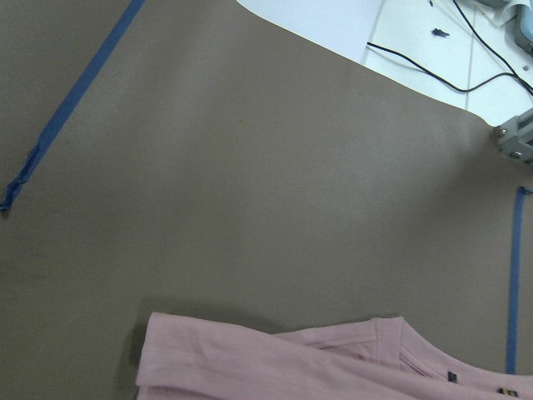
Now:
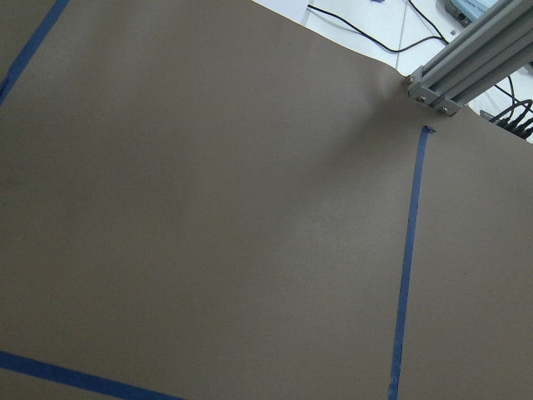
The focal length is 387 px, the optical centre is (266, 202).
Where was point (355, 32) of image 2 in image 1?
[419, 70]
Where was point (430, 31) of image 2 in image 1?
[501, 67]
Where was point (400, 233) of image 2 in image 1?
[501, 325]
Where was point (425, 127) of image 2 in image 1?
[521, 189]
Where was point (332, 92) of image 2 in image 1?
[411, 148]
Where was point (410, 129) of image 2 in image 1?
[504, 192]
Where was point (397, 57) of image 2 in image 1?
[467, 97]
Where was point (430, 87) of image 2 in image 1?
[528, 142]
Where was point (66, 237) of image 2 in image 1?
[100, 344]
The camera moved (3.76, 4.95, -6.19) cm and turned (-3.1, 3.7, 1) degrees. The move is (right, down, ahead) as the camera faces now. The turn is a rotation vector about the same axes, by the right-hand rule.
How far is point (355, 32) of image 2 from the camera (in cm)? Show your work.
In image 1: (419, 70)
Lens distortion: small
With the camera's turn undone = (419, 70) rotated by (3.1, -3.7, -1) degrees = (391, 47)
Parallax in x = 391 - 355 = 36 px
Pixels from centre = 391 - 266 = 125 px
Depth = (focal length · move right - pixels from centre · move ahead) / parallax = (387 · 3.76 - 125 · (-6.19)) / 36 = (1455.12 - (-773.75)) / 36 = 2228.87 / 36 = 61.9 cm
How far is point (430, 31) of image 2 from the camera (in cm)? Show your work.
In image 1: (501, 67)
Lens distortion: small
With the camera's turn undone = (501, 67) rotated by (3.1, -3.7, -1) degrees = (470, 45)
Parallax in x = 470 - 430 = 40 px
Pixels from centre = 470 - 266 = 204 px
Depth = (focal length · move right - pixels from centre · move ahead) / parallax = (387 · 3.76 - 204 · (-6.19)) / 40 = (1455.12 - (-1262.76)) / 40 = 2717.88 / 40 = 67.9 cm
